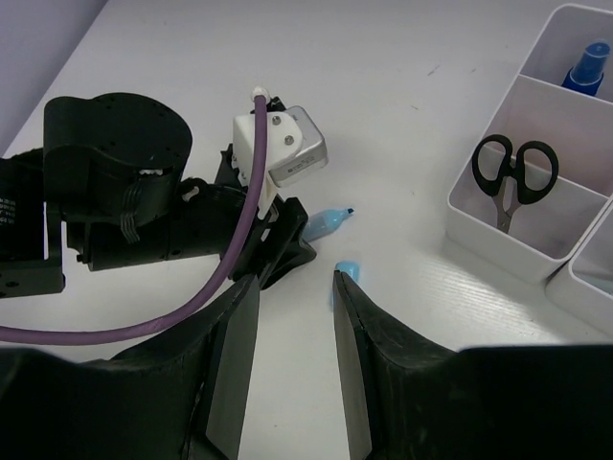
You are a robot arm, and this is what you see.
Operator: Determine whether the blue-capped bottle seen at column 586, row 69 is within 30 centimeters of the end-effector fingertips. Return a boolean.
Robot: True
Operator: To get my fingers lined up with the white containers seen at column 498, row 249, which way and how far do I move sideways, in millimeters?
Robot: Right 160 millimeters
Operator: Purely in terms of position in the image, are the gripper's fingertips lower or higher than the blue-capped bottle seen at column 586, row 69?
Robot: Lower
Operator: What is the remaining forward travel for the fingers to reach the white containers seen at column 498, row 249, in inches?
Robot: Approximately 4.1 inches
